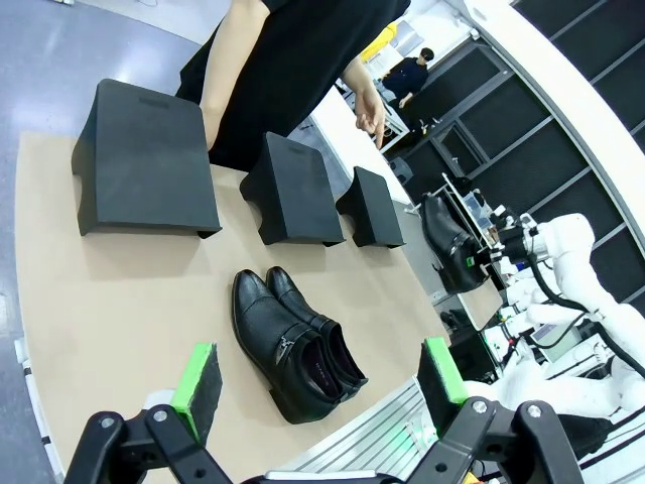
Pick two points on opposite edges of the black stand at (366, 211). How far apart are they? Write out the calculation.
Physical span ≈ 23.5 cm
Edge pixels: (353, 171), (377, 245)
Apparent span = √((377 − 353)² + (245 − 171)²) = 78 px
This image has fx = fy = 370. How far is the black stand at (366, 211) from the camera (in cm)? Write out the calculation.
Distance = focal length × physical span ÷ apparent span = 370 × 23.5 ÷ 78 = 111.5 cm
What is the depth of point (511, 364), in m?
2.07
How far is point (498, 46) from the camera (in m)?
3.87
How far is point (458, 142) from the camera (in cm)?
459.0
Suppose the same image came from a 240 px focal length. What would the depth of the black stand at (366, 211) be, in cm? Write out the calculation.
Distance = focal length × physical span ÷ apparent span = 240 × 23.5 ÷ 78 = 72.3 cm
